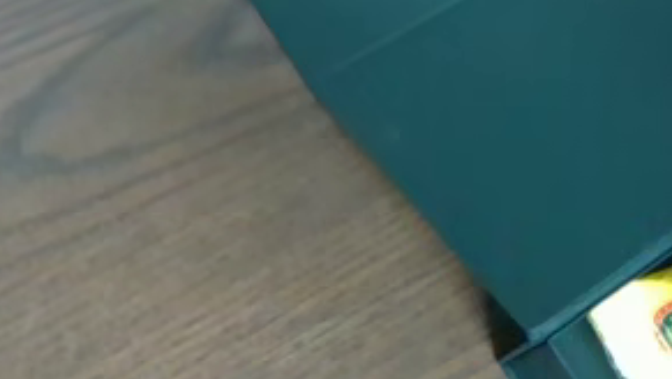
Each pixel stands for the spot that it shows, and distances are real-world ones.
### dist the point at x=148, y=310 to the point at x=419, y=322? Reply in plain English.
The distance from the point at x=148, y=310 to the point at x=419, y=322 is 125 millimetres.

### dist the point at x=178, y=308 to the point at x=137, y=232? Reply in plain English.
The distance from the point at x=178, y=308 to the point at x=137, y=232 is 43 millimetres.

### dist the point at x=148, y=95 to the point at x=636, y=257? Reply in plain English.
The distance from the point at x=148, y=95 to the point at x=636, y=257 is 248 millimetres.

